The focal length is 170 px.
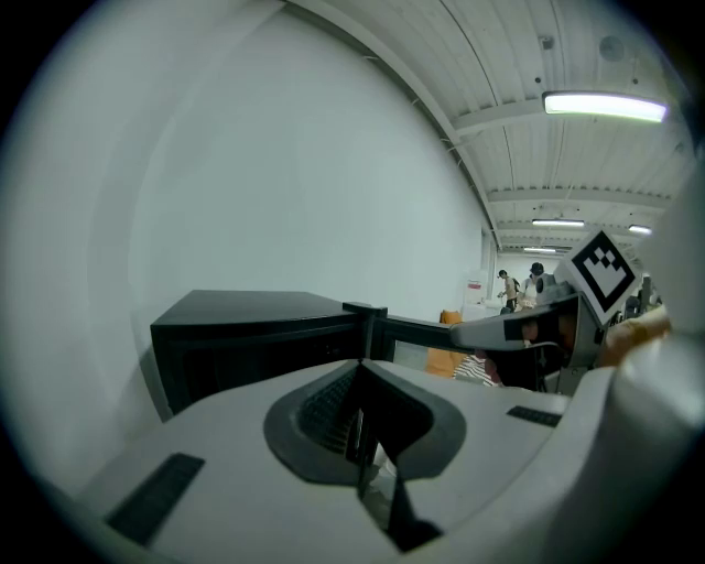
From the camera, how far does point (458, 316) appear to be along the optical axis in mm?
1662

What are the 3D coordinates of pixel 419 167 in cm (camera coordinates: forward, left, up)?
(109.2, -49.9, 87.8)

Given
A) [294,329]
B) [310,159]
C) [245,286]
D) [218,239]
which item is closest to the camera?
[294,329]

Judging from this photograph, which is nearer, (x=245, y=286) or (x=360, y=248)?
(x=245, y=286)

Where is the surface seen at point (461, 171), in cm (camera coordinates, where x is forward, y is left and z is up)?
(178.5, -144.2, 149.8)

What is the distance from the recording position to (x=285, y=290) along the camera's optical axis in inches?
22.55

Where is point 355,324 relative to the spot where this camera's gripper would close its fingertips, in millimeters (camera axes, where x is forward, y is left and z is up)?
(225, 6, -35)

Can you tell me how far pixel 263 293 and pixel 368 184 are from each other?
70.7 cm

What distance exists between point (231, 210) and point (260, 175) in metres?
0.16

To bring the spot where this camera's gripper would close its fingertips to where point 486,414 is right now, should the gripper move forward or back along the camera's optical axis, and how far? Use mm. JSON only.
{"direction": "back", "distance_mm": 69}

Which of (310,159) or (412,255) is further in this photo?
(412,255)

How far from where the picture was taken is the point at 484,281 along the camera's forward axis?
1.91 metres

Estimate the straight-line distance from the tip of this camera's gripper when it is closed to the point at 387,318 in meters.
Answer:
0.21

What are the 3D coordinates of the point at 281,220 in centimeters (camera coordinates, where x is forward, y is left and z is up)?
(53.4, 25.4, 21.2)

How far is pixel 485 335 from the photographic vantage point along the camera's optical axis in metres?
0.13

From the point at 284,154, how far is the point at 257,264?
416 millimetres

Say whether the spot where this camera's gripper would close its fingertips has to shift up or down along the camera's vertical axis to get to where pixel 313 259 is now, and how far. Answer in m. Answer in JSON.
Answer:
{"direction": "up", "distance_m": 0.140}

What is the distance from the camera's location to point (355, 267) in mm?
779

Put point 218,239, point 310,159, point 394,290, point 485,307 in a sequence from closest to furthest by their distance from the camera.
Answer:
point 218,239 < point 310,159 < point 394,290 < point 485,307

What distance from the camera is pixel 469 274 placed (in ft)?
6.66

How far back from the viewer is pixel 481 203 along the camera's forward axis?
8.650ft

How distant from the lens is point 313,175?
0.58 m

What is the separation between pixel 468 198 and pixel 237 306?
2890mm

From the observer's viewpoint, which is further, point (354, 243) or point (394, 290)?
point (394, 290)

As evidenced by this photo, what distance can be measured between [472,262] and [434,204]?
1.62m

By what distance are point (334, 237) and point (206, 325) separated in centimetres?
58.1

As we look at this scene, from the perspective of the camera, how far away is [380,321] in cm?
31.4
